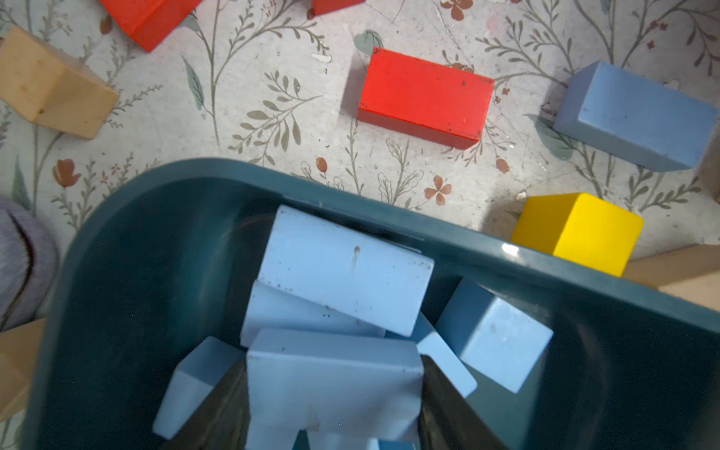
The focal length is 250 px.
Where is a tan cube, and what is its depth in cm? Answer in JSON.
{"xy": [51, 88], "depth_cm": 10.1}
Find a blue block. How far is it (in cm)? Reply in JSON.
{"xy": [641, 120], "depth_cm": 11.7}
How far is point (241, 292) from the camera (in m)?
0.134
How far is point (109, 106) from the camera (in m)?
0.126
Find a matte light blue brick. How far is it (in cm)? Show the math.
Location: (496, 338)
Edges: (471, 366), (509, 304)
Apparent size = √((509 − 471)² + (366 − 304)²) = 73 px
True size ≈ 2.9 cm
Depth = focal length × true size / apparent size = 250 × 2.9 / 73 = 9.9 cm
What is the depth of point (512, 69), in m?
0.124
